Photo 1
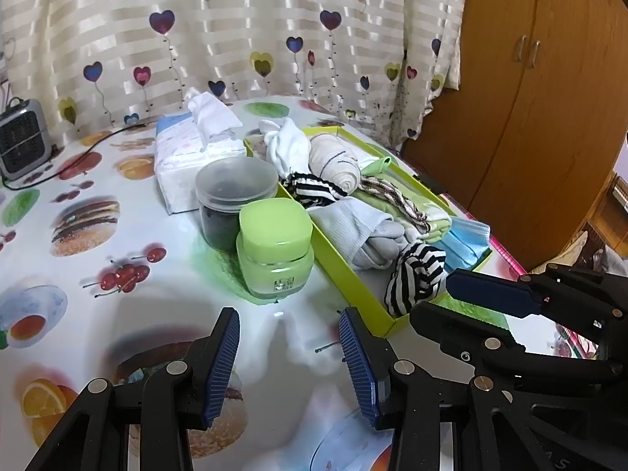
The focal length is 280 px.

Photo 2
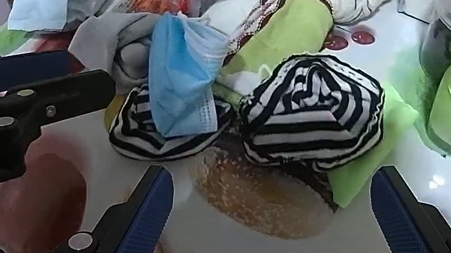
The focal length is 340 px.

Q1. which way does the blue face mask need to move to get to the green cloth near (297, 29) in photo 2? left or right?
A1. Right

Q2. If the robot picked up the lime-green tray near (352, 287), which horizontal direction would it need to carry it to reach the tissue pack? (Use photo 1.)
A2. Left

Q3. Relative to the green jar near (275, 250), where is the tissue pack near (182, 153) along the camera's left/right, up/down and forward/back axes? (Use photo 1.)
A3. Left by 3.5 inches, then up by 3.4 inches, then forward by 2.4 inches

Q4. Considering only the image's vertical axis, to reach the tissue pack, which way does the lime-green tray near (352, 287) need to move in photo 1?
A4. Up

